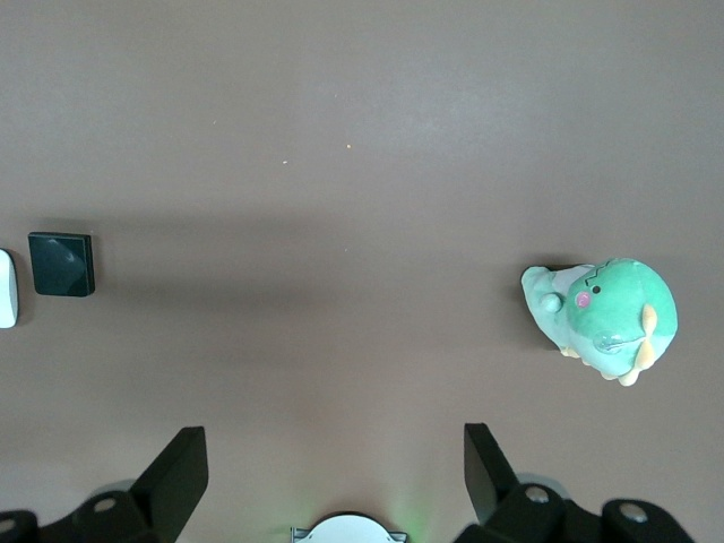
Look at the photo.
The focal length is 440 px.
**Question:** I want to know how far the surface at x=122, y=446 is from the camera.
**Answer:** Somewhere near 66 centimeters.

**Question:** How far away does the surface at x=450, y=362 sit from the point where this was shot?
**Answer:** The depth is 63 centimeters.

**Question:** Guess how far the surface at x=618, y=419 is from the lens.
**Answer:** That's 66 centimeters.

